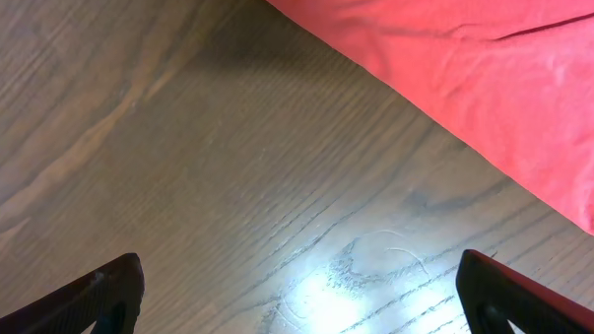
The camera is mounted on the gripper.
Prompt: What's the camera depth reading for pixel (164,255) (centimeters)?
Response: 25.1 cm

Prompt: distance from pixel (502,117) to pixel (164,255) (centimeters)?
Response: 26.7 cm

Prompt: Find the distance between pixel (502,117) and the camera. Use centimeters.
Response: 21.3 cm

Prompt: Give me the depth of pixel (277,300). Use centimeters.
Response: 24.6 cm

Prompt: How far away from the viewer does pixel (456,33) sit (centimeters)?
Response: 20.9 cm

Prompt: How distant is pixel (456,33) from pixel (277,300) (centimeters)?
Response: 23.0 cm

